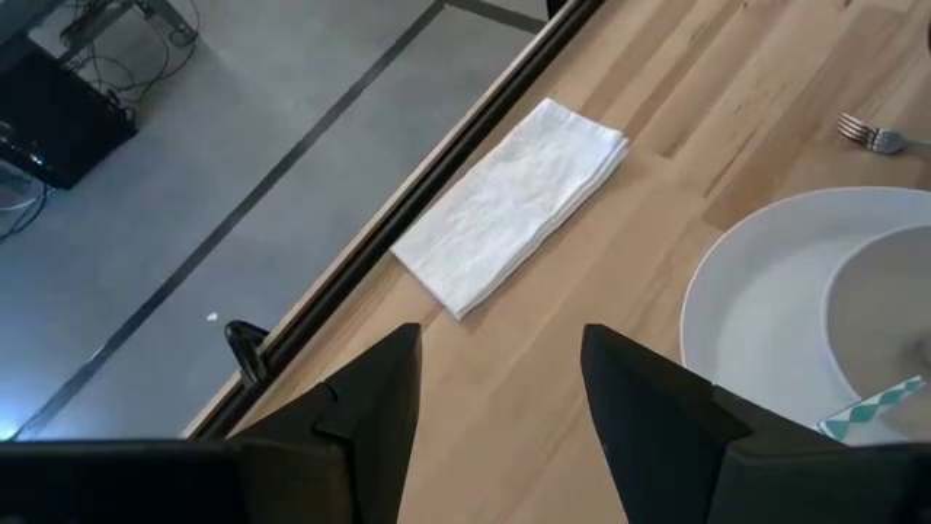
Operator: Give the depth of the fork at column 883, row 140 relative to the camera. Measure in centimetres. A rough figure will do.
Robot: ~40 centimetres.
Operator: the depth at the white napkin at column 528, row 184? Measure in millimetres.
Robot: ~474 millimetres.
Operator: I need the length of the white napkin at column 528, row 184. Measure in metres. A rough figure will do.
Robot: ~0.24 metres.
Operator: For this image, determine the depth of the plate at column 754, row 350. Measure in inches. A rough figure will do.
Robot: ~14 inches.
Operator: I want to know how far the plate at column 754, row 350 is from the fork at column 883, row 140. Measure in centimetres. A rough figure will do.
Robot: ~22 centimetres.
